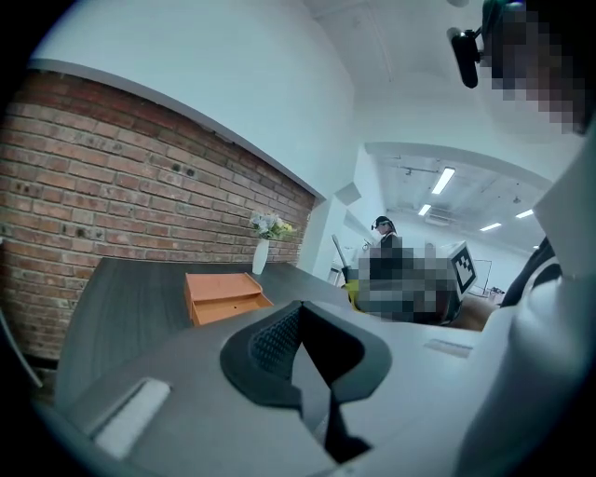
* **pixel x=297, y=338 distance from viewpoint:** 95 millimetres
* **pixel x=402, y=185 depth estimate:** 3123 millimetres
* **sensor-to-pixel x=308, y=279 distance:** 962 millimetres
